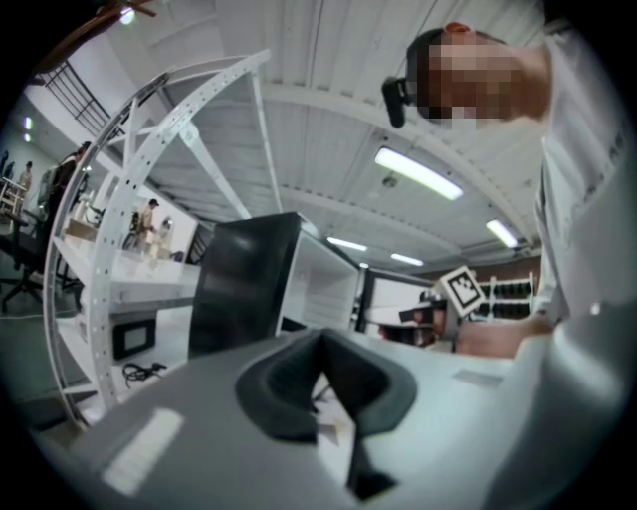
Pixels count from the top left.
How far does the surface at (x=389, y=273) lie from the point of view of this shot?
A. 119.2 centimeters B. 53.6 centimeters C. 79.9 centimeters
B
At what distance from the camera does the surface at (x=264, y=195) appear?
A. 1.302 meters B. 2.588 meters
A
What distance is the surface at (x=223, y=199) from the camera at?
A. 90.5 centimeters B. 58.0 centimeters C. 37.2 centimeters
B
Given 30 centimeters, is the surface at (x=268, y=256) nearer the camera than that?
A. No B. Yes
B
